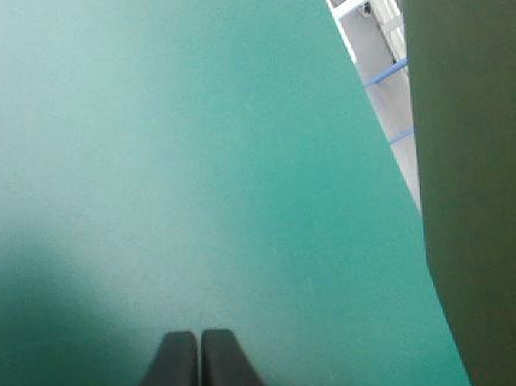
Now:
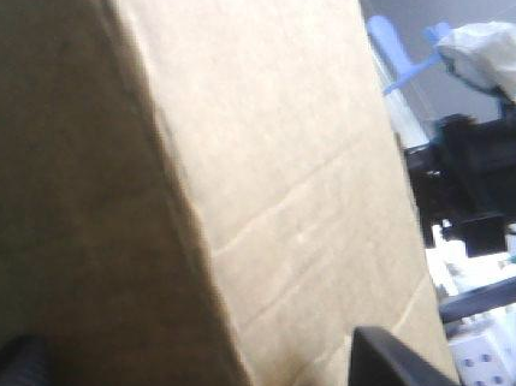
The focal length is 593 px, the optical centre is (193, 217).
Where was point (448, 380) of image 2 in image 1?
on the gripper
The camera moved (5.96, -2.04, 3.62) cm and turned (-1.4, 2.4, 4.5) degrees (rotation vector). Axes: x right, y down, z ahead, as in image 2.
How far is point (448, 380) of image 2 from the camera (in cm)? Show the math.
In image 1: it moves with the camera, so can't triangulate
Depth ≈ 9.3 cm
